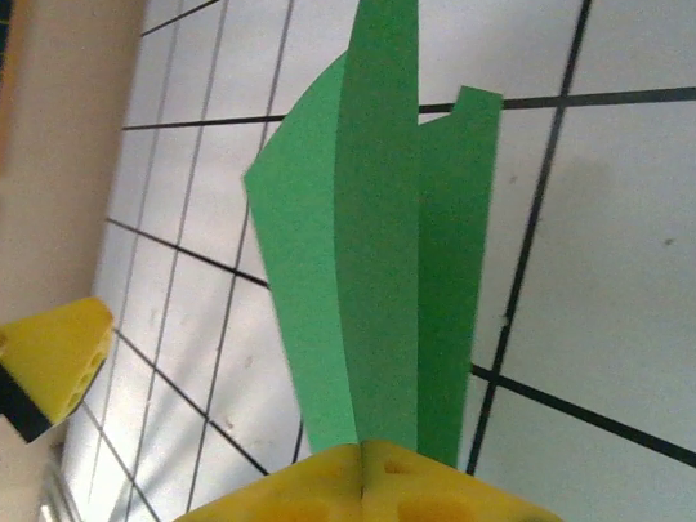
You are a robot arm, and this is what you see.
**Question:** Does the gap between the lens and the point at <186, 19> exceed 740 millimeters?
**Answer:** no

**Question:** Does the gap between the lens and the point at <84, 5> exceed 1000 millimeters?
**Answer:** no

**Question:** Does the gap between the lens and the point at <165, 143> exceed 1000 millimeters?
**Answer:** no

